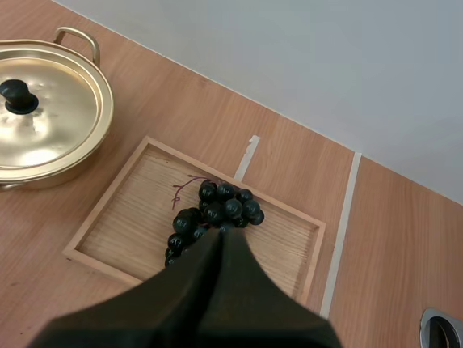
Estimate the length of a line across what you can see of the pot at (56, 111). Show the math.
Real size ≈ 17.6 cm
Opposite edges: (56, 30), (56, 184)
Apparent size = 184 - 30 = 154 px
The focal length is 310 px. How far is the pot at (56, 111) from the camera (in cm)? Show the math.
Distance = focal length * real size / apparent size = 310 * 17.6 / 154 = 35.4 cm
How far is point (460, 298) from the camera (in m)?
0.451
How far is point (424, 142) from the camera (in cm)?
45.0
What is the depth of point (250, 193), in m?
0.380
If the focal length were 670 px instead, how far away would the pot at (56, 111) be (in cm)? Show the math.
Distance = focal length * real size / apparent size = 670 * 17.6 / 154 = 76.6 cm
